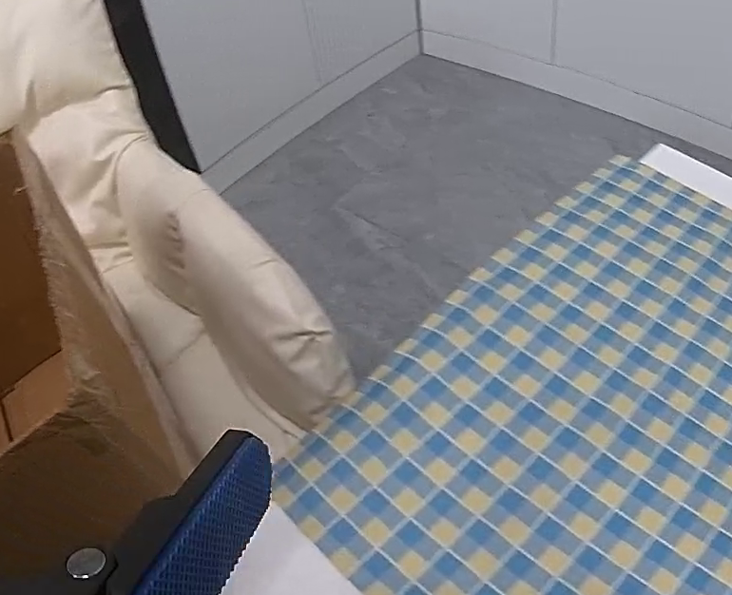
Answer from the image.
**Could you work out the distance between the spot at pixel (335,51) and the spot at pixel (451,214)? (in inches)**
~22.0 inches

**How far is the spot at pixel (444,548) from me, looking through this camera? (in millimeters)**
~314 millimeters

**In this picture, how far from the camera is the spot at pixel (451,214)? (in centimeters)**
~114.8 centimeters

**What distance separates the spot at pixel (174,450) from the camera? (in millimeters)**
~321 millimeters

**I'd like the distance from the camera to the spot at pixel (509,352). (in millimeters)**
~390 millimeters

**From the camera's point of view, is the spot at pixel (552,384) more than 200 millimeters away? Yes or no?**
Yes

